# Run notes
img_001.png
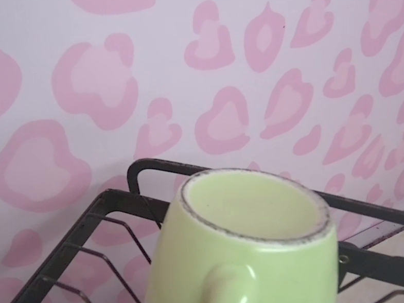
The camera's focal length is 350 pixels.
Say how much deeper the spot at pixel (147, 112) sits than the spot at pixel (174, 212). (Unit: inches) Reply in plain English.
Subtracting the depth of the spot at pixel (174, 212) from that of the spot at pixel (147, 112) gives 6.0 in.
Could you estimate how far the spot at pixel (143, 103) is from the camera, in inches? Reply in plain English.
The camera's distance to the spot at pixel (143, 103) comes out to 10.6 in.
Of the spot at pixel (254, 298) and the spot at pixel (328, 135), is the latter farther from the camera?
Yes
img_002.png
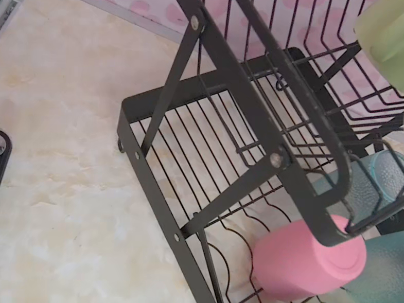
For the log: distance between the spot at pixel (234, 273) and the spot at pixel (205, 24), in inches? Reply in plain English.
A straight line from the spot at pixel (234, 273) to the spot at pixel (205, 24) would be 10.6 in long.
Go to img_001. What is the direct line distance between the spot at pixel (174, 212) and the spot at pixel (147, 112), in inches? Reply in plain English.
The actual distance between the spot at pixel (174, 212) and the spot at pixel (147, 112) is close to 6.4 in.
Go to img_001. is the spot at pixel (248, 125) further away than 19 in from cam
No
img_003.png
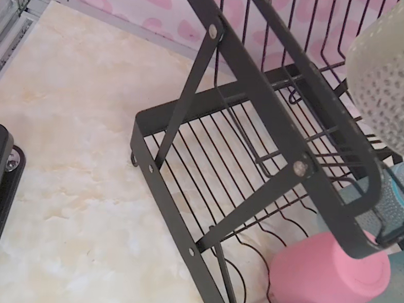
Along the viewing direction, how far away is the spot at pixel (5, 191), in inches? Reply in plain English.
The depth of the spot at pixel (5, 191) is 14.2 in.
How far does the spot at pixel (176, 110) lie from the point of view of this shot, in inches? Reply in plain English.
The depth of the spot at pixel (176, 110) is 11.5 in.
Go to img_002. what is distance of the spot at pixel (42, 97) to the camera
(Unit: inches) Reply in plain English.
Judging by eye, the spot at pixel (42, 97) is 17.1 in from the camera.
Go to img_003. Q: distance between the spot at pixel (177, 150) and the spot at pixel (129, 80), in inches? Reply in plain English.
Measured in 3D, the distance from the spot at pixel (177, 150) to the spot at pixel (129, 80) is 4.9 in.
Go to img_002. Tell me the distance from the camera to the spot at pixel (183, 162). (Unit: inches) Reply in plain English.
From where the picture was taken, the spot at pixel (183, 162) is about 17.5 in away.
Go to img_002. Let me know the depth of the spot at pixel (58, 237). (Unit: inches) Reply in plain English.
Seen from the camera, the spot at pixel (58, 237) lies at a depth of 14.4 in.
